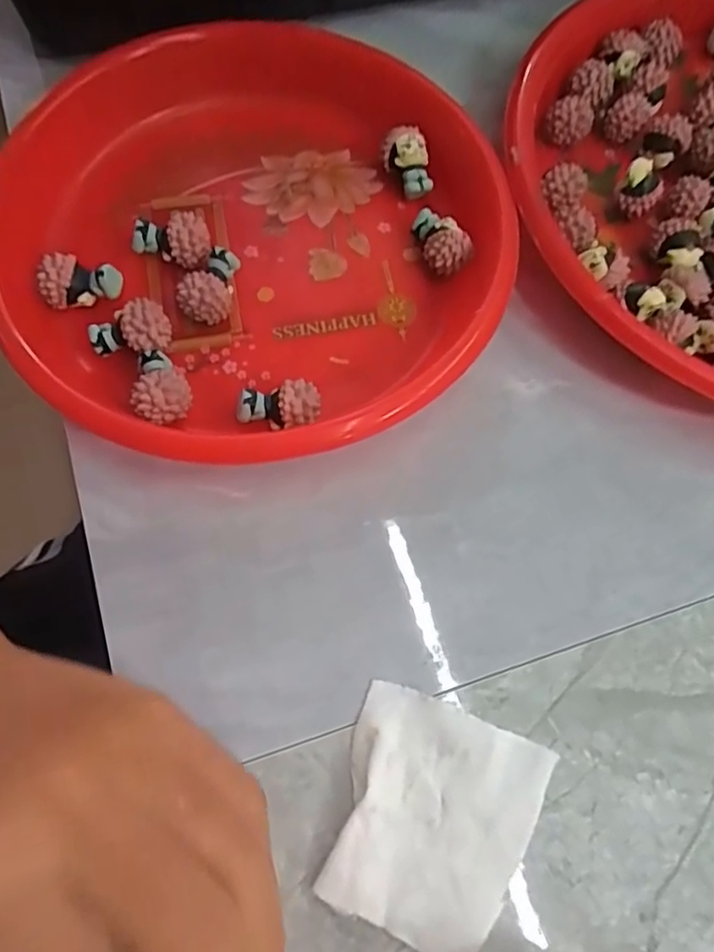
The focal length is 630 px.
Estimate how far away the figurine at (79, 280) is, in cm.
24.0
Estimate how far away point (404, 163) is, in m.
0.258
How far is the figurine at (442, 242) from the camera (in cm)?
25.4
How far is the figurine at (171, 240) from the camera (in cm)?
24.8
